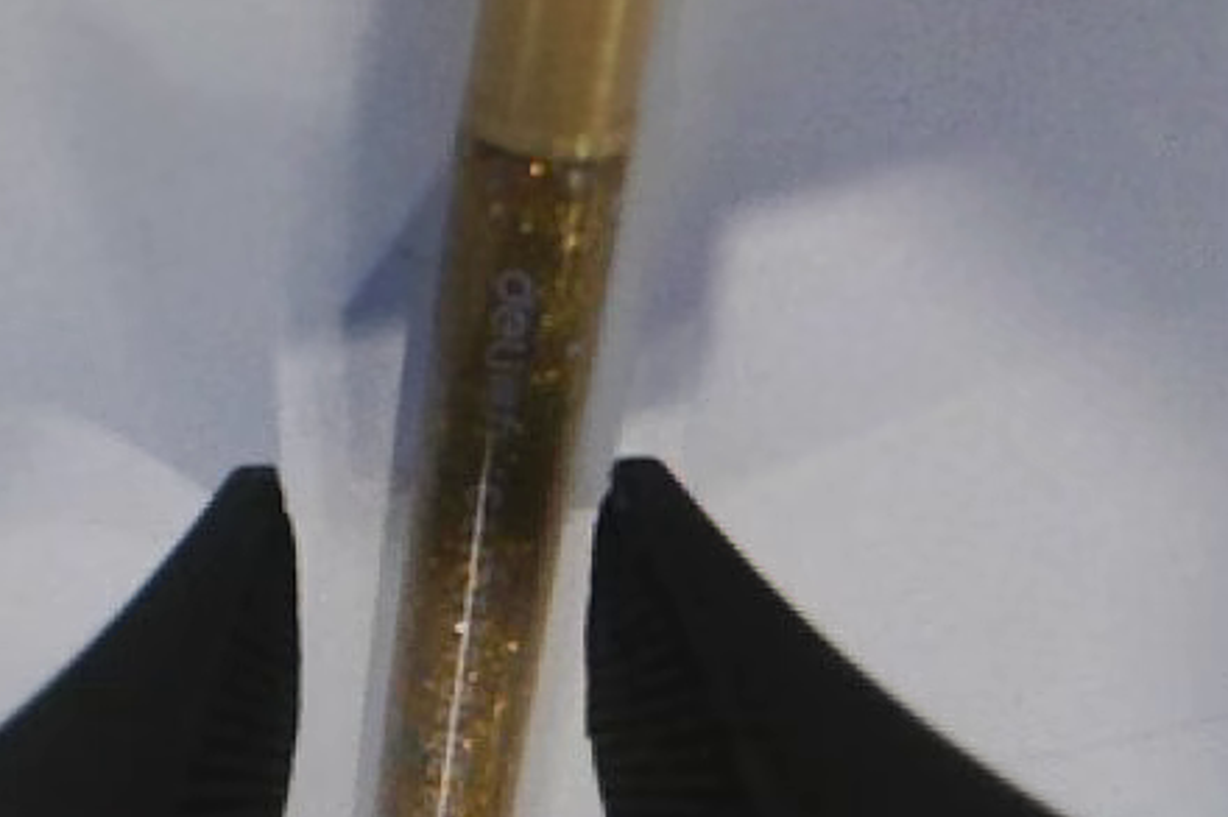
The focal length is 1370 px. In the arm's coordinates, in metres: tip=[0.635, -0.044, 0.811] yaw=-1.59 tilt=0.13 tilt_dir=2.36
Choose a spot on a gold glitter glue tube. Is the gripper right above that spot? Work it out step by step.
Gold glitter glue tube: pixel (514, 433)
Spot straight below the gripper: (436, 479)
Error right in the picture ≈ 0.008 m
Error up in the picture ≈ 0.006 m
Picture right, in the arm's axes = (cos(yaw), sin(yaw)) = (cos(-1.59), sin(-1.59)) = (-0.019, -1.000)
Picture up, in the arm's axes = (-sin(yaw), cos(yaw)) = (1.000, -0.019)
Move = error right · picture right + error up · picture up = 0.008 · (-0.019, -1.000) + 0.006 · (1.000, -0.019) = (0.006, -0.008) m
New position = tip + move = (0.635, -0.044) + (0.006, -0.008) = (0.641, -0.052) m
Length of the move = √(0.006² + (-0.008)²) = 0.010 m
Lined up (within 0.02 m)? 0.010 < 0.02, so yes
